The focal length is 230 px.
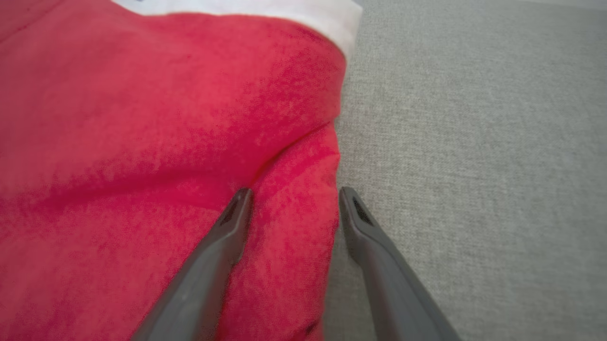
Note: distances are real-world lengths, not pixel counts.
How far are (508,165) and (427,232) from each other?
0.056 metres

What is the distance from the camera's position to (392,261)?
0.073 m

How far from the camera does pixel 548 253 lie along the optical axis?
0.290 ft

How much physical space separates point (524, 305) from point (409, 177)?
64mm

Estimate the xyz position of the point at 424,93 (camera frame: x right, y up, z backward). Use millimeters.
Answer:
(70, 55, -133)

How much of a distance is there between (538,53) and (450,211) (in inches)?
5.90

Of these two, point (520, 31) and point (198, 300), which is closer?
point (198, 300)

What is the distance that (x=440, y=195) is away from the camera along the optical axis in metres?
0.103

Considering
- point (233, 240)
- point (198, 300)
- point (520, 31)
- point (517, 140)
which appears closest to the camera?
point (198, 300)

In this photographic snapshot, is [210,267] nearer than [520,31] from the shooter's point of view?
Yes

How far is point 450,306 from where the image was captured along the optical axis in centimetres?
8.3

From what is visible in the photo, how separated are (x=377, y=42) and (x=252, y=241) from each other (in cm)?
16.1

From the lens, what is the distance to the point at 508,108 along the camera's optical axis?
125 millimetres

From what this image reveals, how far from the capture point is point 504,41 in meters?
0.157

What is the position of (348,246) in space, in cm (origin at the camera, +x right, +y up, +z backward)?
(1.8, -2.3, -9.2)

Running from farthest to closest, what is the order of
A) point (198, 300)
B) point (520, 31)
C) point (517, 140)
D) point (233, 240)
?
point (520, 31) → point (517, 140) → point (233, 240) → point (198, 300)

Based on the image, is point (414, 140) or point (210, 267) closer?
point (210, 267)

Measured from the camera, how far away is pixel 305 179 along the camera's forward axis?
0.099m

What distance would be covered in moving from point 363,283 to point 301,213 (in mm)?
37

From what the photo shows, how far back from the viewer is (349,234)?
0.090 metres

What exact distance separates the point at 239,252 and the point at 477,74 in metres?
0.170

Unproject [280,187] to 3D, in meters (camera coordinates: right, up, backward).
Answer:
(-0.010, 0.000, -0.100)

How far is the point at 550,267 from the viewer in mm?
86
